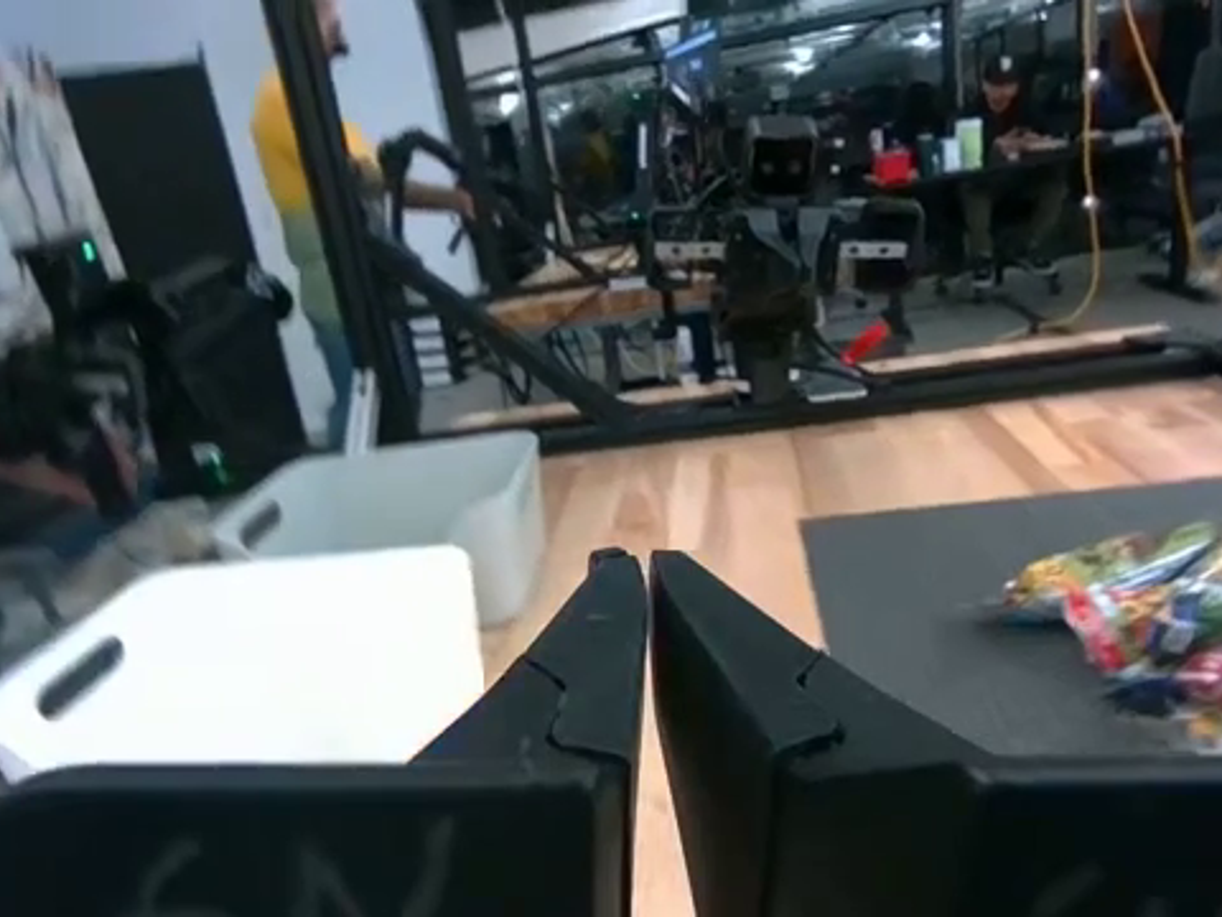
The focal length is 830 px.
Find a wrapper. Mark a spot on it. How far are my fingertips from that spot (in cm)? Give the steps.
Where the fingertips would meet: at (657, 597), depth ≈ 10.9 cm
Wrapper: at (1131, 561), depth ≈ 39.7 cm
Forward = object depth − fingertip depth = 39.7 − 10.9 = 28.8 cm
Right of the fingertips ≈ 25.7 cm
Down from the fingertips ≈ 3.2 cm
Total distance = √(forward² + right² + down²) = √(28.8² + 25.7² + 3.2²) = 38.7 cm
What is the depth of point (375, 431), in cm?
78.2
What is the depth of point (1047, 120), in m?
4.268
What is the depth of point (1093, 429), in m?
0.625
